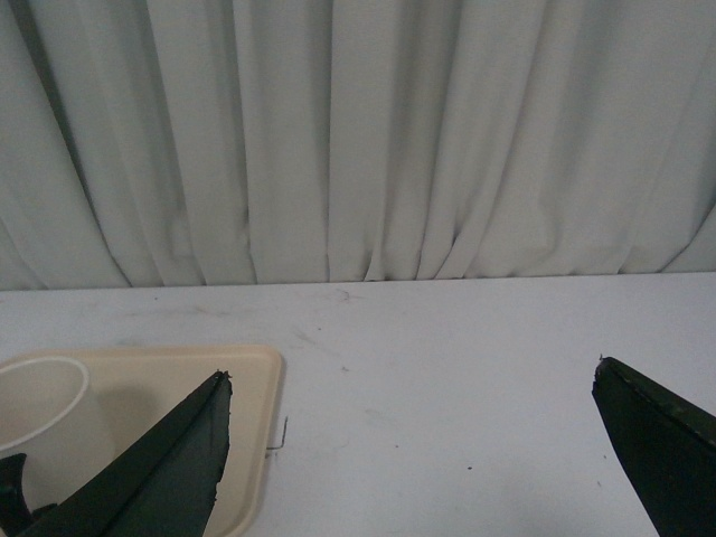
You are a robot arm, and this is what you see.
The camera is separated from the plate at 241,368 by 19 inches.
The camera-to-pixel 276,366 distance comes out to 19 inches.
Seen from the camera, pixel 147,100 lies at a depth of 18 inches.
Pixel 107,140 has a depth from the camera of 19 inches.
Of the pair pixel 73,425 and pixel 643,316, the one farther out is pixel 643,316.
